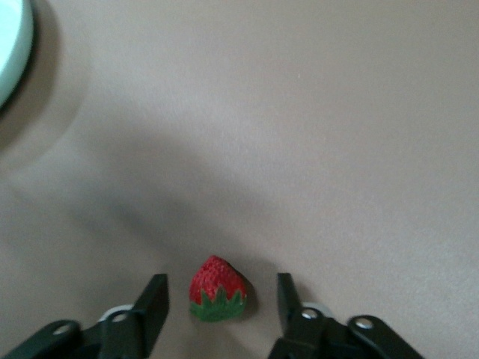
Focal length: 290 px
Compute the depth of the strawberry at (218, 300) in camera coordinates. 15.9 centimetres
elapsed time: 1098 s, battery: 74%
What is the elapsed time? 1098 s
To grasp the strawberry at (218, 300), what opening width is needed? 3.3 centimetres
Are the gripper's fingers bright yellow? No, the gripper's fingers are black.
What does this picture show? A red strawberry with a green leafy top sits on a plain greyish surface between two black gripper fingers, with part of a pale turquoise object in the upper left corner.
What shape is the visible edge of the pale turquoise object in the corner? Curved, like a rounded rim
